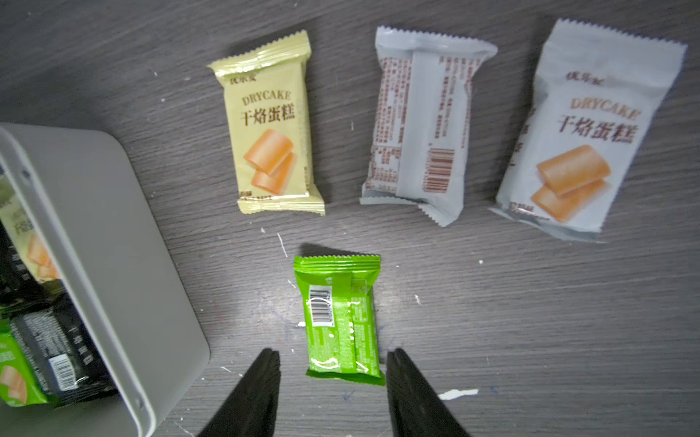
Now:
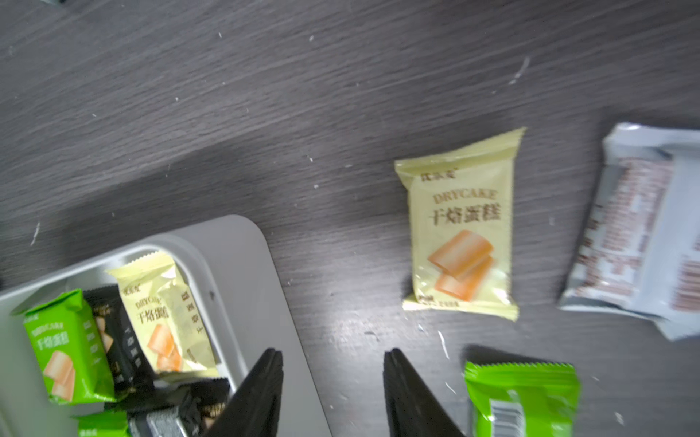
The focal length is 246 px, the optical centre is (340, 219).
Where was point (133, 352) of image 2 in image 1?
[20, 267]
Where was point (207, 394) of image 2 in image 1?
hidden
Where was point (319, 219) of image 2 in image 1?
[169, 132]
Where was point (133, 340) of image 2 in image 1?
[16, 255]
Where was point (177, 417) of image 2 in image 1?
[51, 315]
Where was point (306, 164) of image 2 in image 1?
[152, 78]
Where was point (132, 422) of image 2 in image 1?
[12, 323]
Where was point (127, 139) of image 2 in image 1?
out of view
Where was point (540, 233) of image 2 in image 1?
[345, 138]
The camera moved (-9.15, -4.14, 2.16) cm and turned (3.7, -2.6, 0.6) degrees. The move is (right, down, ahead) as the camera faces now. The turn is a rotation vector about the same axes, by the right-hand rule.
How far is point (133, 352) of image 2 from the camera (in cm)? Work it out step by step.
Match in image 1: (20, 267)
Lens distortion: small, but non-square pixels can throw off triangulation
Depth by eye ≈ 17.6 cm
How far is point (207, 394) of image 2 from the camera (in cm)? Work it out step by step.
Match in image 1: hidden, so can't triangulate
Depth by eye ≈ 17.2 cm
